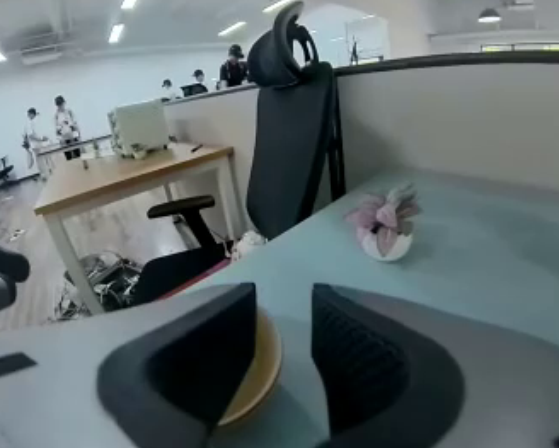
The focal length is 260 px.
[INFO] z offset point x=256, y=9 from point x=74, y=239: 1896 mm
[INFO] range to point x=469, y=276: 263 mm
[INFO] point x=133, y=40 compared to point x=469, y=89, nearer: Point x=469, y=89
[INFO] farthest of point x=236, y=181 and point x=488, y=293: Point x=236, y=181
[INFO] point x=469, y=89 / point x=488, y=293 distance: 392 mm
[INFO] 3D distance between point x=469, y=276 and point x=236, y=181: 1057 mm
